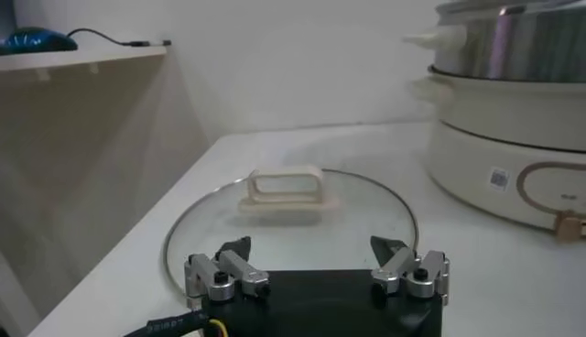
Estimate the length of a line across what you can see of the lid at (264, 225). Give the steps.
Actual size ≈ 28.5 cm
Edges: (167, 238), (408, 208)
Size in pixels = sqrt((408 - 167)^2 + (238 - 208)^2) = 243 px
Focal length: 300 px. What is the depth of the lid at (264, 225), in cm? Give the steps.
Distance = focal length * actual size / size in pixels = 300 * 28.5 / 243 = 35.2 cm
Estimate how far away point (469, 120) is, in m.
0.32
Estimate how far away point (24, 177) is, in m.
0.81
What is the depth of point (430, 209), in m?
0.35
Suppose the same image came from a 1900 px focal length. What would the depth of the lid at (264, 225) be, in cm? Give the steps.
Distance = focal length * actual size / size in pixels = 1900 * 28.5 / 243 = 222.8 cm
